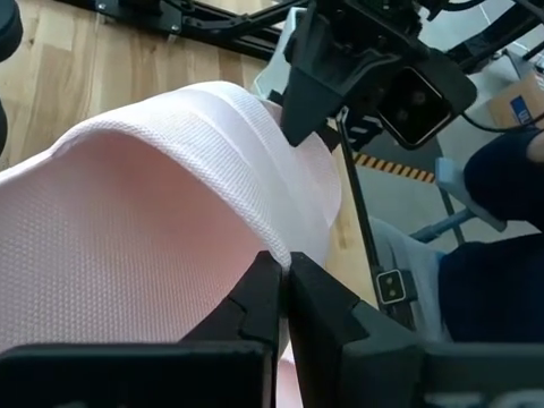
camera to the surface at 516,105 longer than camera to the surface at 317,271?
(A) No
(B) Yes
(B) Yes
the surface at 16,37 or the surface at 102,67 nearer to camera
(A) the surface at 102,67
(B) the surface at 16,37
(B) the surface at 16,37
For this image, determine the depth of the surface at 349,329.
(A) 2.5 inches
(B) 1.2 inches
(A) 2.5 inches
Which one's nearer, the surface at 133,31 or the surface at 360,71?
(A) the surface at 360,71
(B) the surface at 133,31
(A) the surface at 360,71
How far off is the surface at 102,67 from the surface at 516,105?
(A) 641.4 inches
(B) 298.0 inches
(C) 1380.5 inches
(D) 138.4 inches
(D) 138.4 inches
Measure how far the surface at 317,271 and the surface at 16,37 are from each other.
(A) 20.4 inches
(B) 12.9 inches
(B) 12.9 inches
